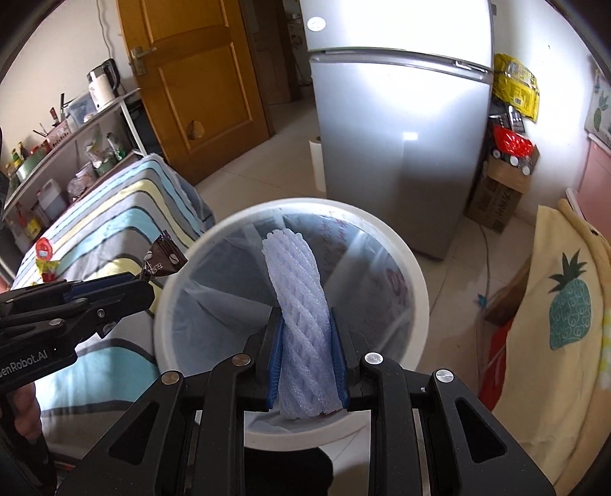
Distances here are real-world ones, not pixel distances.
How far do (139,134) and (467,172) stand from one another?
4.812ft

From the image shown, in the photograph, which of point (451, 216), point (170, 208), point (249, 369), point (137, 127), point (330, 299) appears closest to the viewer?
point (249, 369)

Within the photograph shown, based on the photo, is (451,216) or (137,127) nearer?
(451,216)

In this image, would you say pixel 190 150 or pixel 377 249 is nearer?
pixel 377 249

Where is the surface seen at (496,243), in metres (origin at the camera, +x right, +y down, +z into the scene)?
(0.770, -0.055, 0.708)

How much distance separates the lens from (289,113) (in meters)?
2.047

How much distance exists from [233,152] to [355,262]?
4.759ft

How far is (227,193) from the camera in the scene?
1.170 meters

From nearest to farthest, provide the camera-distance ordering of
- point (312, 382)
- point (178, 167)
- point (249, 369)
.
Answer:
point (249, 369) < point (312, 382) < point (178, 167)

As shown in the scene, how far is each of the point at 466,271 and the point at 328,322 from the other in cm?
78.2

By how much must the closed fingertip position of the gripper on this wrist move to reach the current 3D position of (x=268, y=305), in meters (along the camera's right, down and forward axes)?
(-0.055, 0.036, 0.217)

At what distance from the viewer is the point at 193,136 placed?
1.139 meters

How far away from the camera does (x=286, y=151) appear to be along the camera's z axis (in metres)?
1.403

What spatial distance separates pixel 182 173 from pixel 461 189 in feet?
4.487

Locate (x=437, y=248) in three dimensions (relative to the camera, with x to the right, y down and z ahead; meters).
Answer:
(0.420, -0.028, 0.661)

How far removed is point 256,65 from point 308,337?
5.746 ft

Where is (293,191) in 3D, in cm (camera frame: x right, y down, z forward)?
(-4.9, -31.0, 108.3)

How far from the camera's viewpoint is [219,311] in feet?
0.870

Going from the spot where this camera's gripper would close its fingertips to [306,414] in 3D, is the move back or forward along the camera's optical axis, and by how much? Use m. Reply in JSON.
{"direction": "back", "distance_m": 0.036}

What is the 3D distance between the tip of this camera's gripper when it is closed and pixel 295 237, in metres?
0.051

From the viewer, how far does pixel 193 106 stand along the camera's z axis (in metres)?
1.037

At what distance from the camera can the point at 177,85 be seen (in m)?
0.886

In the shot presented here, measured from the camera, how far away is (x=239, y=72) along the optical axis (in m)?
1.117

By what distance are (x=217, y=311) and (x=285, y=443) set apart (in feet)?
0.603

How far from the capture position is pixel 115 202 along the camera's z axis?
0.926ft

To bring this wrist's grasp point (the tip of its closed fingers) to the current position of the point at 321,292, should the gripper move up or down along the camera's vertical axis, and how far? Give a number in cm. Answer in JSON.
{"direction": "up", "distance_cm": 1.9}

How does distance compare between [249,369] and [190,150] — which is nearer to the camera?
[249,369]
